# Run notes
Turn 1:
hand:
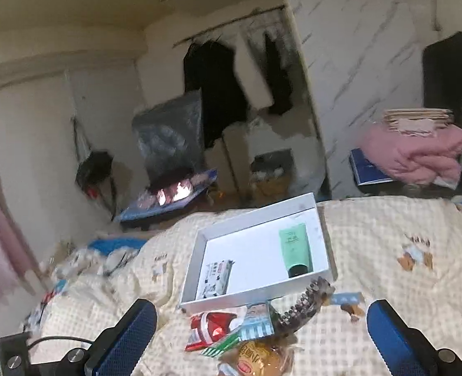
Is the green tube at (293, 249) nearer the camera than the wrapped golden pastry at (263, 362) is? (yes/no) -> No.
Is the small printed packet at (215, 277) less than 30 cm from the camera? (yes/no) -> No.
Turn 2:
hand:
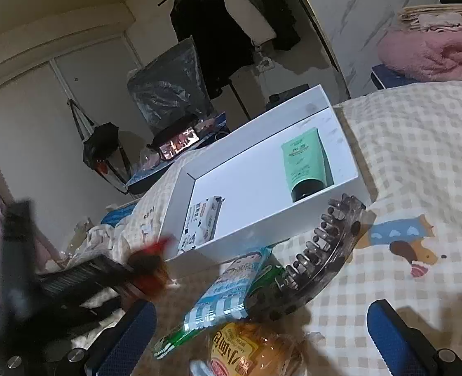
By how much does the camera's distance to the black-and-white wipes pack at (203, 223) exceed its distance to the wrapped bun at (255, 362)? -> 17.6 cm.
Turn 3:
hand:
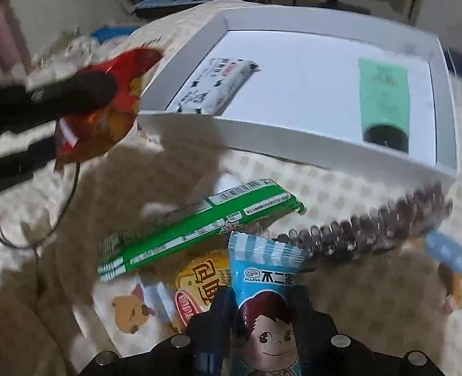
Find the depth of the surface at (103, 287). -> 15.0 cm.
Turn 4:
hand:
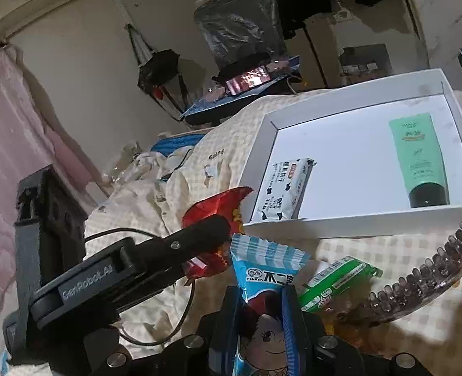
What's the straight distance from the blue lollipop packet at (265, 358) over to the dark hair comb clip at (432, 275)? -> 12.4 cm.
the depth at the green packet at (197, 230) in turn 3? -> 14.0 cm.
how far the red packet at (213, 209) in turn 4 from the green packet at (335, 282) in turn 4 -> 10.4 cm.
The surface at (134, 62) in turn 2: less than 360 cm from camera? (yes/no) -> Yes.
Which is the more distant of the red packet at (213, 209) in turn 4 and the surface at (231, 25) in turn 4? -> The surface at (231, 25) in turn 4.
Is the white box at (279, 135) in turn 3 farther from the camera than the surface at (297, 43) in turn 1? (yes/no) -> No.
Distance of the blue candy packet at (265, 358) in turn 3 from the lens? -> 8.7 cm.
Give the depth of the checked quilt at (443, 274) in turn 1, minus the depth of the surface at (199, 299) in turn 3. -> 17.2 cm.
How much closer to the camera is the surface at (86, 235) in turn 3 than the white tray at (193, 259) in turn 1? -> 32.1 cm.
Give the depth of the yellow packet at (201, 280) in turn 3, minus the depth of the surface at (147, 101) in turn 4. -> -145.6 cm.
